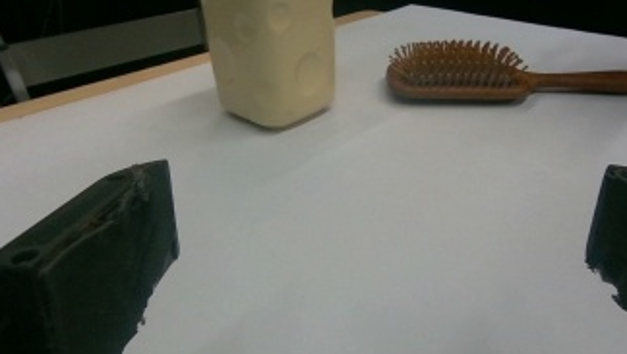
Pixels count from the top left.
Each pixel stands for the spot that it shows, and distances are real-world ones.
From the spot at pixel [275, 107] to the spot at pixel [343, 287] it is 16.5 centimeters.
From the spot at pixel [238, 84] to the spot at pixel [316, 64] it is 6.2 centimeters.
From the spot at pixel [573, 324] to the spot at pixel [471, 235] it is 6.6 centimeters.
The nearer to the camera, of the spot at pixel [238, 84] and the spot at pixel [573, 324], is the spot at pixel [573, 324].
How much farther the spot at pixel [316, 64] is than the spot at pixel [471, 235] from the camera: 10.3 centimeters.
